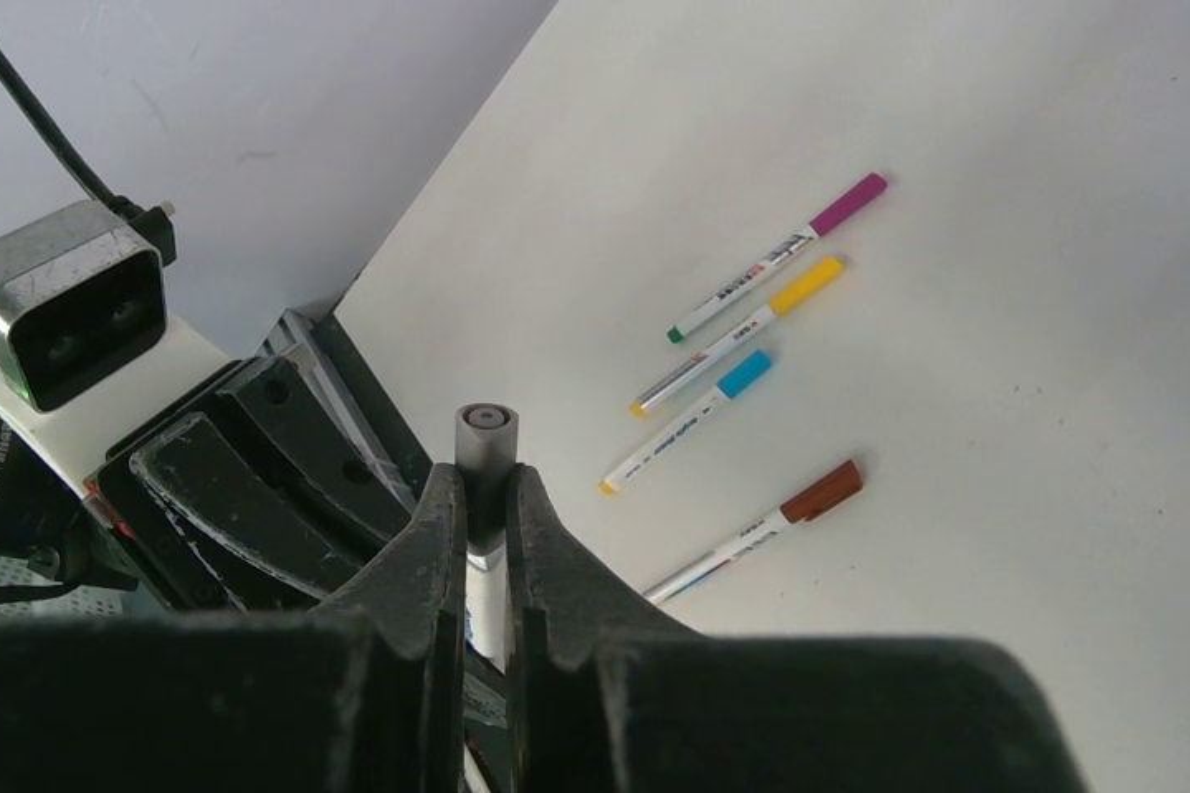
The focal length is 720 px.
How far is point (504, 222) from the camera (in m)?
0.574
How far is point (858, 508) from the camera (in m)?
0.342
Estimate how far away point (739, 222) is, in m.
0.434
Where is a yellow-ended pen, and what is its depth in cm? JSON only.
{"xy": [825, 271], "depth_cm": 38.3}
